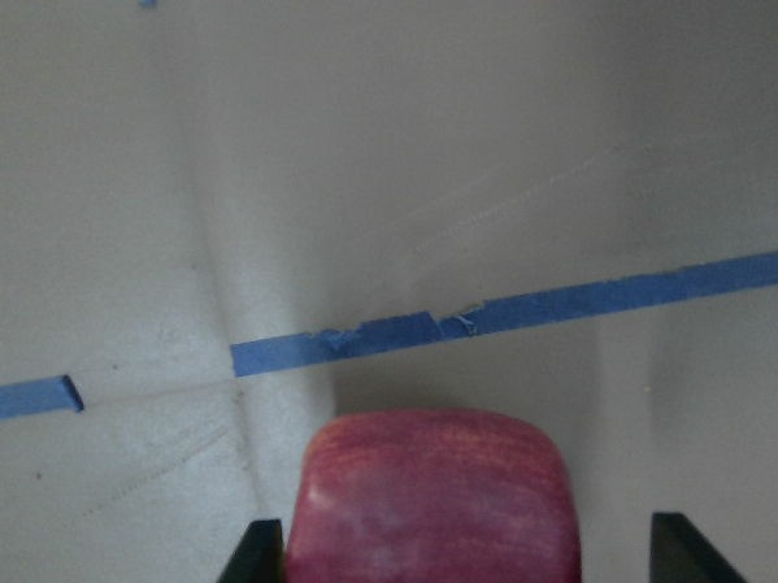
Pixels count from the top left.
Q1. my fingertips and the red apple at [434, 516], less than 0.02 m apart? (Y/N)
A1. N

